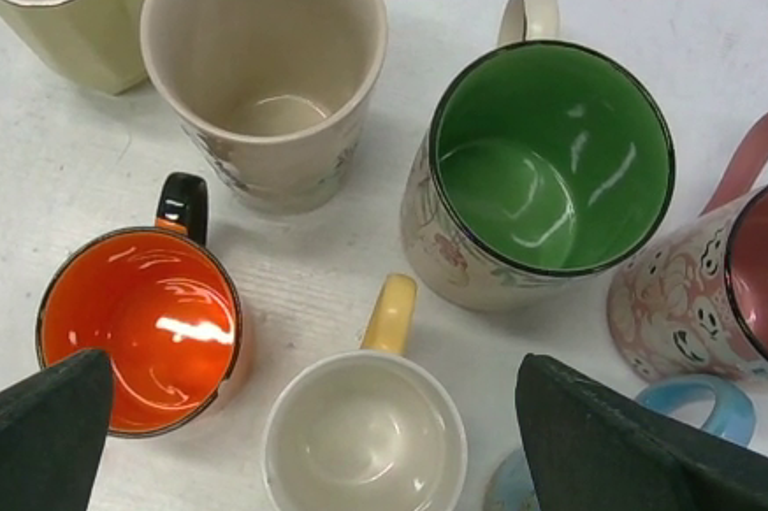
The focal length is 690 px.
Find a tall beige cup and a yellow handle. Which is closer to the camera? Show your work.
Tall beige cup: at (266, 27), depth ≈ 31.9 cm
Yellow handle: at (391, 322), depth ≈ 28.5 cm
Comparison: 28.5 < 31.9
Closer: yellow handle
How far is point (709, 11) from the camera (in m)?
0.411
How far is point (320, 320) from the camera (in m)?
0.377
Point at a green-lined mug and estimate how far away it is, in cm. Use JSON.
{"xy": [543, 167], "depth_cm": 37.8}
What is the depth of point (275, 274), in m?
0.381
